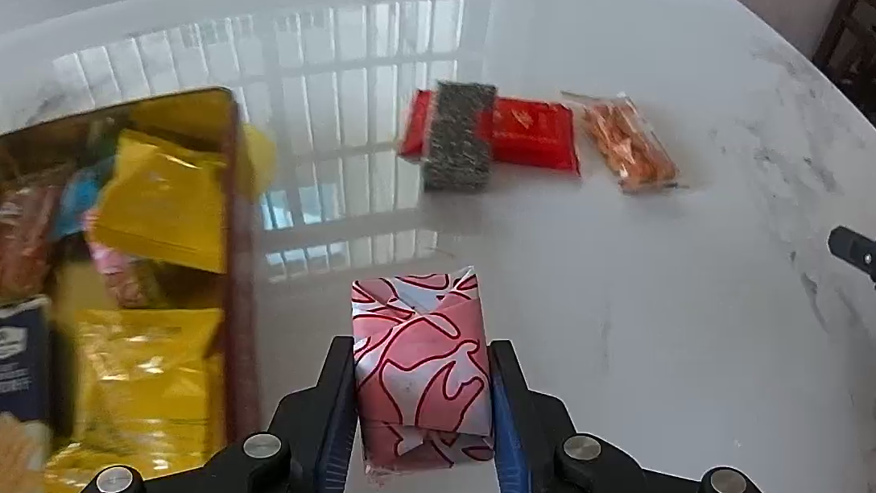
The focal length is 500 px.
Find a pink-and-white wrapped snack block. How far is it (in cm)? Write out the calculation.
Location: (421, 370)
Edge pixels: (356, 379), (489, 365)
Size in the image = √((489 - 356)² + (379 - 365)²) = 134 px
Physical size ≈ 2.9 cm
Distance = focal length × physical size / size in the image = 500 × 2.9 / 134 = 10.8 cm
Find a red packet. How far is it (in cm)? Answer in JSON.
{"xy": [535, 137], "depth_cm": 28.8}
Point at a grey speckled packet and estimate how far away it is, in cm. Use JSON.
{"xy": [458, 137], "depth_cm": 25.6}
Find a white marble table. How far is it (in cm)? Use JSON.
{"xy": [699, 362], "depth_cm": 20.9}
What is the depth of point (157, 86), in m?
0.336
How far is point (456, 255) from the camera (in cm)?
24.6
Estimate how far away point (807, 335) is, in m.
0.218
